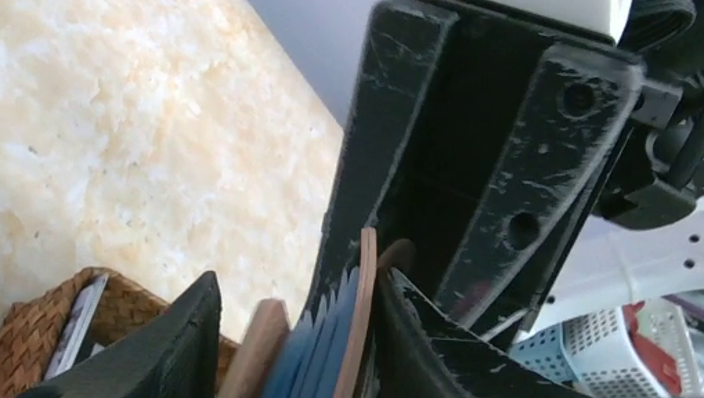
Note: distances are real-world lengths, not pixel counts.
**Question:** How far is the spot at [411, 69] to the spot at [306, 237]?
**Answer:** about 457 millimetres

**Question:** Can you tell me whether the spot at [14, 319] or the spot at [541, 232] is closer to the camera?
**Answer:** the spot at [541, 232]

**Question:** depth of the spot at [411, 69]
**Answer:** about 157 millimetres

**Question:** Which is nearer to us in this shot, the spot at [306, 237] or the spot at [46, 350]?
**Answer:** the spot at [46, 350]

